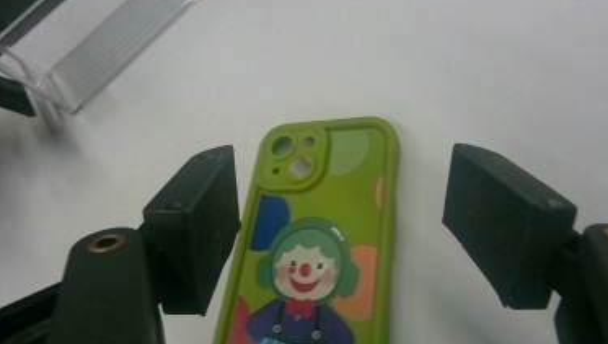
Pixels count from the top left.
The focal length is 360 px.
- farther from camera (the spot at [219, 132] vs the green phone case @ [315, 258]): the spot at [219, 132]
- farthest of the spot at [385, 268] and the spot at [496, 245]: the spot at [385, 268]
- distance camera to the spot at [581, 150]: 5.7 inches
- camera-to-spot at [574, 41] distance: 6.6 inches
